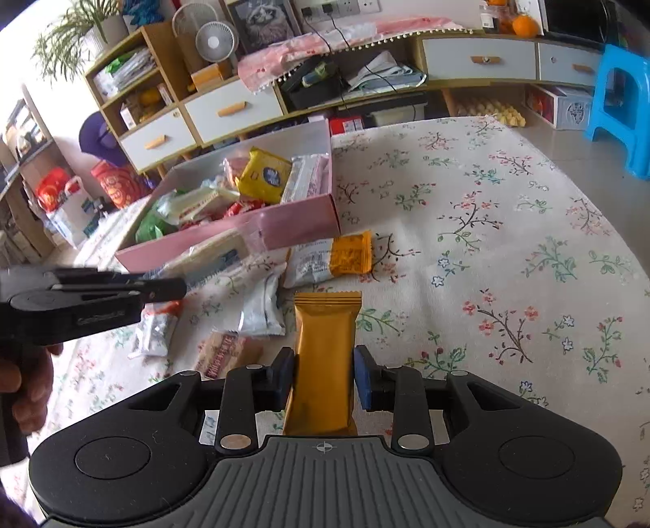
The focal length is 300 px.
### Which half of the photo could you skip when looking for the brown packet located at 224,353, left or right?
right

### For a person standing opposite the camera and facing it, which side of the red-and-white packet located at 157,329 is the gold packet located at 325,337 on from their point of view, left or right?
left

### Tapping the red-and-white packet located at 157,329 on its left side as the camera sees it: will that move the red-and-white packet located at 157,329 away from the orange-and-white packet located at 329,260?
no

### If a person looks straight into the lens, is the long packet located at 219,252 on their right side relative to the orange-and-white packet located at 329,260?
yes

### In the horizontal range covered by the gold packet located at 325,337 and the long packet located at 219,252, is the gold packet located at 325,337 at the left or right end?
right

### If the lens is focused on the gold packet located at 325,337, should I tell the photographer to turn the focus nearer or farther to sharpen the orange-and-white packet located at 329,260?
farther

